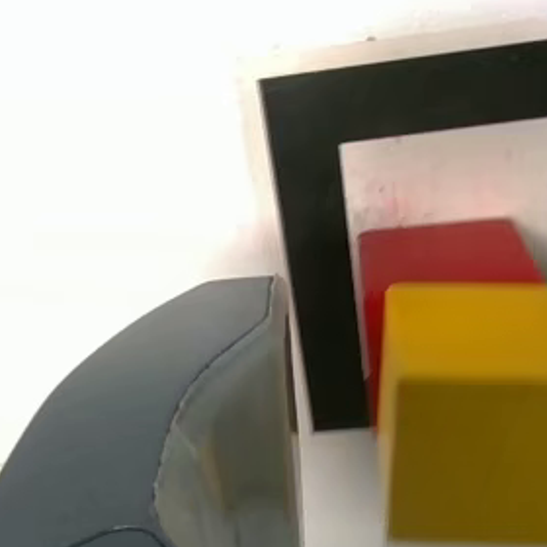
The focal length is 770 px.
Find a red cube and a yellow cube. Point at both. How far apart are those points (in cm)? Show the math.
Red cube: pixel (475, 251), depth ≈ 18.5 cm
Yellow cube: pixel (503, 393), depth ≈ 13.5 cm
Gap in the image plane ≈ 3.3 cm
Depth gap = 18.5 - 13.5 = 5.0 cm
Total distance = sqrt(gap in the image plane^2 + depth gap^2) = sqrt(3.3^2 + 5.0^2) = 6.0 cm
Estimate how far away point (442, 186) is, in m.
0.198
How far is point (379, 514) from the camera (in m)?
0.253
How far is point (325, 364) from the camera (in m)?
0.226
